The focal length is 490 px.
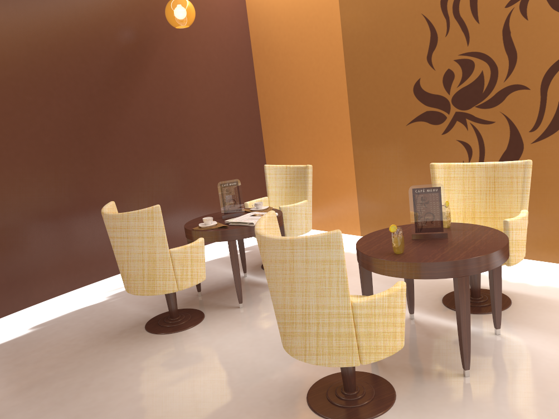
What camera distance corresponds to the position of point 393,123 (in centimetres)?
484

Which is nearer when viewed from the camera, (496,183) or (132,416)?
(132,416)

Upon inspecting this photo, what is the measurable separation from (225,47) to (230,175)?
154 cm

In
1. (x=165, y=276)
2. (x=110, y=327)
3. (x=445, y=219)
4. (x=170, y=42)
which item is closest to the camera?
(x=445, y=219)

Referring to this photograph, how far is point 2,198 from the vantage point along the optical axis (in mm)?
4278

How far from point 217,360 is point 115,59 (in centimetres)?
334

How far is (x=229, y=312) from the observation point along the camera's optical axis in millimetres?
4030

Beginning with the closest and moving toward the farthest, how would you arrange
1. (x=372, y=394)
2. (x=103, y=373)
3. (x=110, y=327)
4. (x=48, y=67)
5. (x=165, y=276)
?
(x=372, y=394) < (x=103, y=373) < (x=165, y=276) < (x=110, y=327) < (x=48, y=67)

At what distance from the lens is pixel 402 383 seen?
2.73 m

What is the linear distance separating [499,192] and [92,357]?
320cm

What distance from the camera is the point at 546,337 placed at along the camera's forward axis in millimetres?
3019

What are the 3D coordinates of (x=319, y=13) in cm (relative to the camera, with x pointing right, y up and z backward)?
(42, 209, -526)

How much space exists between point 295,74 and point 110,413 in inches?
164

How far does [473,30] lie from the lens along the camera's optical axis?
159 inches

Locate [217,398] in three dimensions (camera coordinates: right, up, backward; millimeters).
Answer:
(-351, -1070, -2805)

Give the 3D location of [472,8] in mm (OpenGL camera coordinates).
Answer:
(1570, 1636, -4012)

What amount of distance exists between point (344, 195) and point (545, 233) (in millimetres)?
2153

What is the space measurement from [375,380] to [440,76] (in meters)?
2.81

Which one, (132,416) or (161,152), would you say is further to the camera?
(161,152)

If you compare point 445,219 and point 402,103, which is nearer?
point 445,219

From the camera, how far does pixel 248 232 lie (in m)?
3.98

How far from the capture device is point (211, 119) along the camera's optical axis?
19.4 ft

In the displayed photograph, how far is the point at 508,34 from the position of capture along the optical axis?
3852 millimetres
